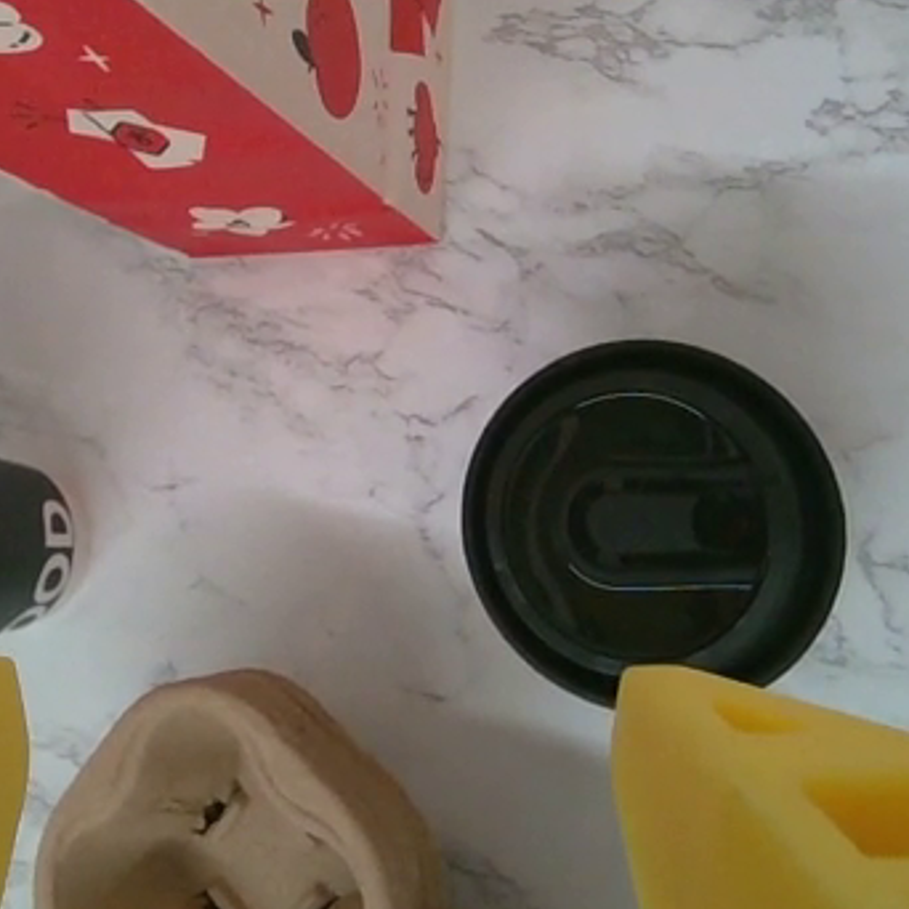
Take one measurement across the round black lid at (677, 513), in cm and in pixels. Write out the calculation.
Actual size ≈ 8.6 cm
Opposite edges: (467, 546), (835, 490)
Size in pixels = √((835 - 467)² + (546 - 490)²) = 372 px
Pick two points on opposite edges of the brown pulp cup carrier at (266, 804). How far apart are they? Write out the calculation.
Actual size ≈ 10.6 cm
Opposite edges: (59, 804), (410, 804)
Size in pixels = 410 - 59 = 351 px
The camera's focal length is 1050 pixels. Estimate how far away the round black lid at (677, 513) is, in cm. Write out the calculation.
Depth = focal length · actual size / size in pixels = 1050 · 8.6 / 372 = 24.3 cm
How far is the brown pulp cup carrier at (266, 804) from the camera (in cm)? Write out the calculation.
Depth = focal length · actual size / size in pixels = 1050 · 10.6 / 351 = 31.7 cm
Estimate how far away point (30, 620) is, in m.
0.40
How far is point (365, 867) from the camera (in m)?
0.27
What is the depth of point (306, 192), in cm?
32.6
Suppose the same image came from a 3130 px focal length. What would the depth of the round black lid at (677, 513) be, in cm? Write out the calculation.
Depth = focal length · actual size / size in pixels = 3130 · 8.6 / 372 = 72.4 cm
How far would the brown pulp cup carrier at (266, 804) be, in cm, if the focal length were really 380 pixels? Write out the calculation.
Depth = focal length · actual size / size in pixels = 380 · 10.6 / 351 = 11.5 cm
